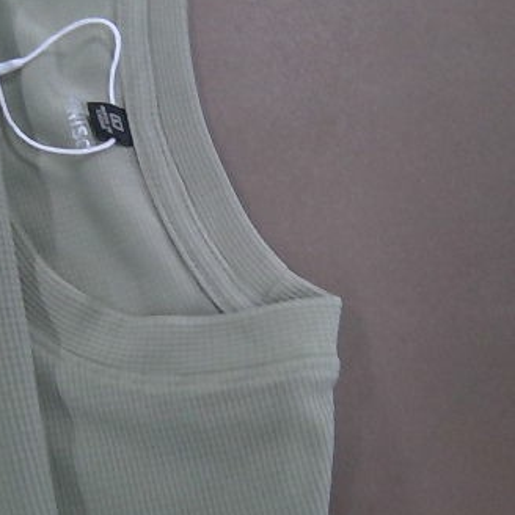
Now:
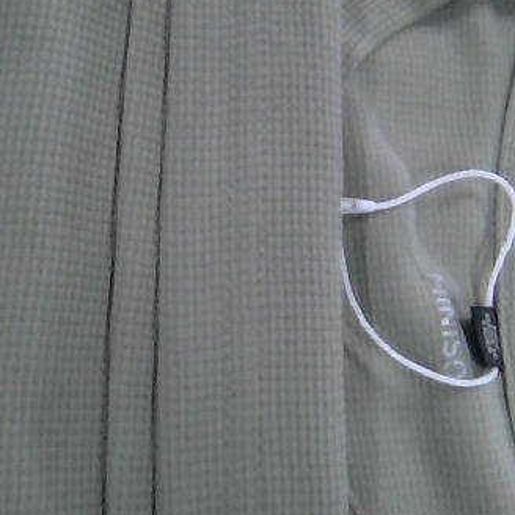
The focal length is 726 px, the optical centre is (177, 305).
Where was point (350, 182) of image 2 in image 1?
[8, 52]
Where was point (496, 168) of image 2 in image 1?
[111, 18]
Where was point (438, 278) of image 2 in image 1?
[76, 97]
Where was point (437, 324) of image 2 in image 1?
[74, 124]
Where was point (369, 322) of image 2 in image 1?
[28, 134]
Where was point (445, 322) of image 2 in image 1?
[80, 122]
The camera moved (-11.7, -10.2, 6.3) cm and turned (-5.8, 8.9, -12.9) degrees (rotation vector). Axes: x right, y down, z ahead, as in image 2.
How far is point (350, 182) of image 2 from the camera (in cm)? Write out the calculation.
Same point in image 1: (8, 52)
Lens distortion: small
Corrected for the turn = (8, 52) rotated by (5.8, -8.9, 12.9) degrees = (-50, -95)
Disparity in x = -50 − 350 = -400 px
Pixels from centre = -50 − 177 = -227 px
Depth = (focal length × move right − pixels from centre × move ahead) / disparity = (726 × (-11.7) − (-227) × 6.3) / (-400) = (-8494.2 − (-1430.1)) / (-400) = -7064.1 / (-400) = 17.7 cm
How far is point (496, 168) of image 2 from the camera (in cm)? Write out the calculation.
Same point in image 1: (111, 18)
Lens distortion: small
Corrected for the turn = (111, 18) rotated by (5.8, -8.9, 12.9) degrees = (69, -99)
Disparity in x = 69 − 496 = -427 px
Pixels from centre = 69 − 177 = -108 px
Depth = (focal length × move right − pixels from centre × move ahead) / disparity = (726 × (-11.7) − (-108) × 6.3) / (-427) = (-8494.2 − (-680.4)) / (-427) = -7813.8 / (-427) = 18.3 cm
